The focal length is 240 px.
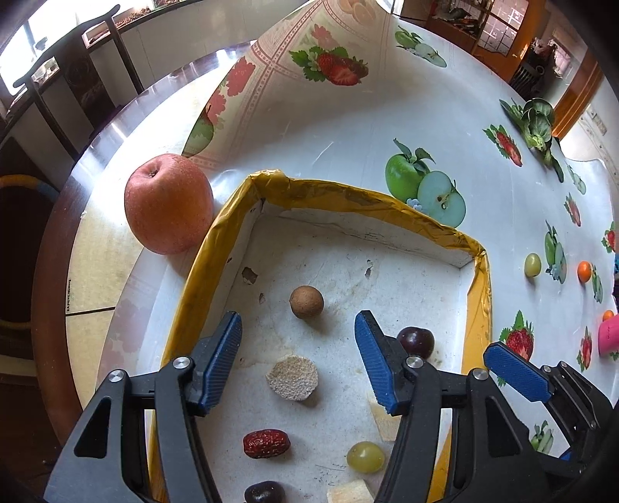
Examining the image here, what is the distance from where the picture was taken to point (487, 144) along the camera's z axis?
200mm

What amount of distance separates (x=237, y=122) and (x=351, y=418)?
26.1 centimetres

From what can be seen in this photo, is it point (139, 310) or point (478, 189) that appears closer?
point (139, 310)

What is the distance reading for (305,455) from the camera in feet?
0.391

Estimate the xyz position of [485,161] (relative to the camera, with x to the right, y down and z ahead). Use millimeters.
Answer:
(217, -107, 196)

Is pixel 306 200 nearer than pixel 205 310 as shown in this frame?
No

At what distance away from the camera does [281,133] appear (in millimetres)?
200

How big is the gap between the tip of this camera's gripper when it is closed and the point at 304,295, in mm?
15

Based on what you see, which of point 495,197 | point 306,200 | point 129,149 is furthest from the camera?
point 129,149

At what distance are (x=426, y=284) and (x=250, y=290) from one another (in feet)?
0.434

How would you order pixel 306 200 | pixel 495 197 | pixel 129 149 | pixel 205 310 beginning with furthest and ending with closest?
pixel 129 149
pixel 495 197
pixel 306 200
pixel 205 310

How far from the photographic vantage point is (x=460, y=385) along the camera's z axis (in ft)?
0.203

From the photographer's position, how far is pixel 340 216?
0.538 feet

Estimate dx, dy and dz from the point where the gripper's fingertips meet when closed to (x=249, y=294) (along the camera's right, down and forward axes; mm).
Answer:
(-32, -8, 27)

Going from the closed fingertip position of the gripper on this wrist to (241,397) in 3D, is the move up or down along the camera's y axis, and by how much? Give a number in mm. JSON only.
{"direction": "down", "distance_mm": 59}

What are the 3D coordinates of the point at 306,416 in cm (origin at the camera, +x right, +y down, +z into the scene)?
(0.5, 10.7, 13.1)

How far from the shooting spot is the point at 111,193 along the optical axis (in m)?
0.230

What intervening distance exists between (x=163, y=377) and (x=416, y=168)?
0.784 ft

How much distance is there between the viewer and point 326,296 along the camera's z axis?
0.160 m

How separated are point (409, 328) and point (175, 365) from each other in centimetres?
13.8

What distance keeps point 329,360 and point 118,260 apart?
0.740 feet

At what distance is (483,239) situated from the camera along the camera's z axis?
0.182 m

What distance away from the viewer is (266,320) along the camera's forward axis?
0.501 ft

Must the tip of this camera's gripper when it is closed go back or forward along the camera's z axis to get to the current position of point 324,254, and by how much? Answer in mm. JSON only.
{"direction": "forward", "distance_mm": 39}

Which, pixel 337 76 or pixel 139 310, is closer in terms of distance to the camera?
pixel 139 310

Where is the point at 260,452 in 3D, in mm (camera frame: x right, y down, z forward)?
(-23, 120, 107)

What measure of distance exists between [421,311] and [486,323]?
5.3 cm
